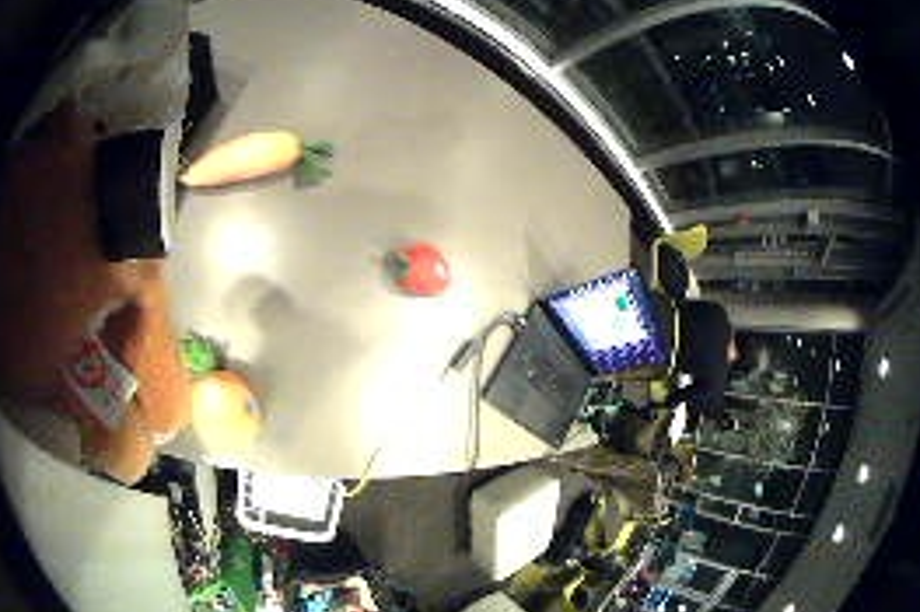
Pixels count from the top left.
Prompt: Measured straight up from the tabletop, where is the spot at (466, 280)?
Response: 0.0 cm

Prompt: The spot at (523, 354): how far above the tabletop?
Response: 1.5 cm

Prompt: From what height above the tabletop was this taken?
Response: 40.3 cm

